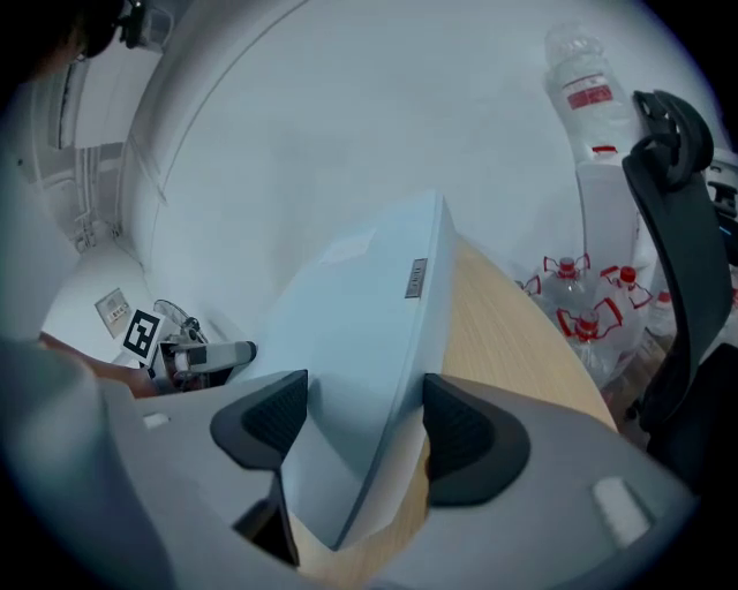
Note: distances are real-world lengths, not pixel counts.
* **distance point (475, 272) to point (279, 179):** 33.3 inches.
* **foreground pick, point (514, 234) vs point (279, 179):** Point (514, 234).
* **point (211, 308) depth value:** 49.7 inches.
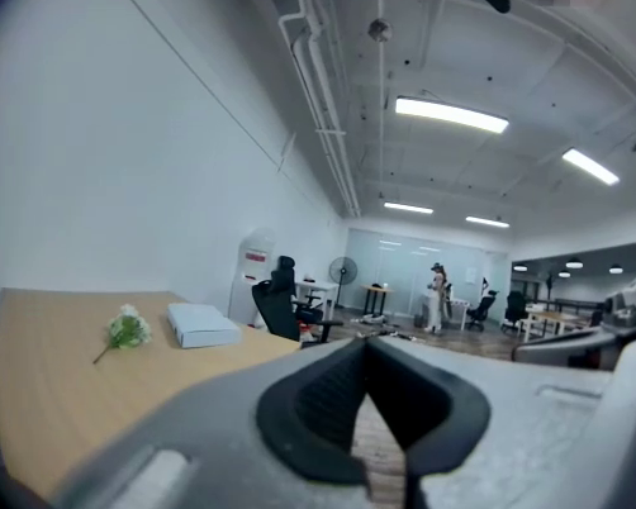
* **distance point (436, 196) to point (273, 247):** 180.8 inches.
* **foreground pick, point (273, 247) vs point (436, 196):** Point (273, 247).
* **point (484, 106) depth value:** 61.3 inches.
